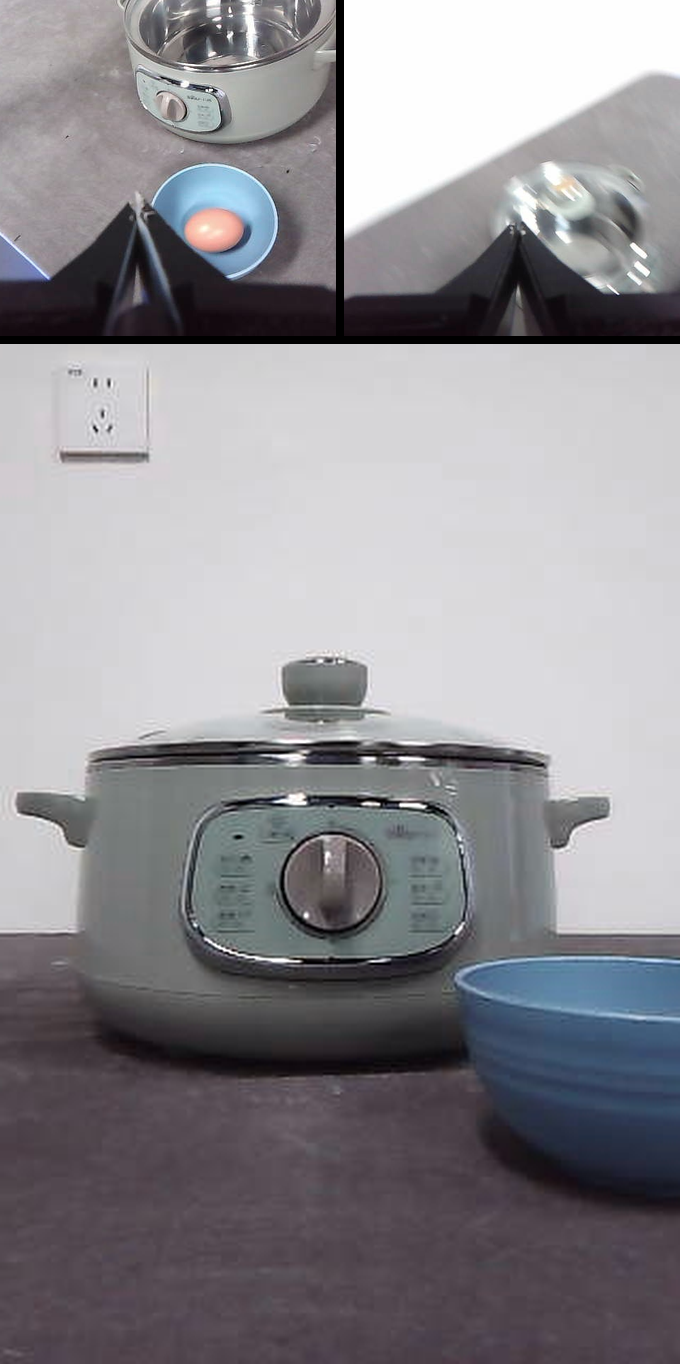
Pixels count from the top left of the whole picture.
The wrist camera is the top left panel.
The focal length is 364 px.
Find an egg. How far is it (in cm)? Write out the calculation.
Pixel: (213, 229)
Opposite edges: (183, 230), (244, 230)
Apparent span = 244 − 183 = 61 px
True span ≈ 6.0 cm
Distance from the camera = focal length × true span ÷ apparent span = 364 × 6.0 ÷ 61 = 35.8 cm
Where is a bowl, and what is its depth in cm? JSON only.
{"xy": [253, 191], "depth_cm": 37.0}
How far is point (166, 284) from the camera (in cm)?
7.9
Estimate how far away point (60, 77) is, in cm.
62.4
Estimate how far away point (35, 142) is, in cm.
53.9
